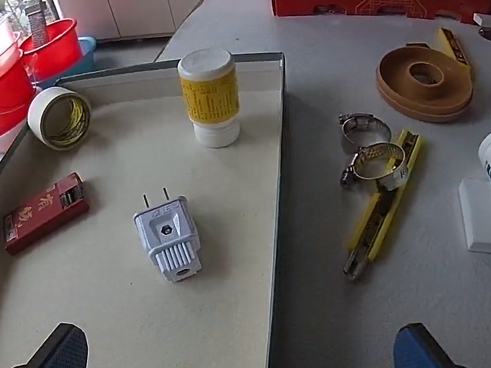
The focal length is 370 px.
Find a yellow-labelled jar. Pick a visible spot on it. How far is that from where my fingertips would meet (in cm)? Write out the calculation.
Where the fingertips would meet: at (239, 318), depth ≈ 13.1 cm
Yellow-labelled jar: at (207, 73), depth ≈ 20.1 cm
Ahead = object depth − fingertip depth = 20.1 − 13.1 = 7.0 cm
Right of the fingertips ≈ -1.9 cm
Down from the fingertips ≈ -12.2 cm
Total distance = √(ahead² + right² + down²) = √(7.0² + (-1.9)² + (-12.2)²) = 14.2 cm
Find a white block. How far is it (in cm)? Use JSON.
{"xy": [476, 194], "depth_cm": 19.8}
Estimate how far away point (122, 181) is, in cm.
24.4
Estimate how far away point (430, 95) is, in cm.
25.2
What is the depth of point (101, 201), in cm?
23.6
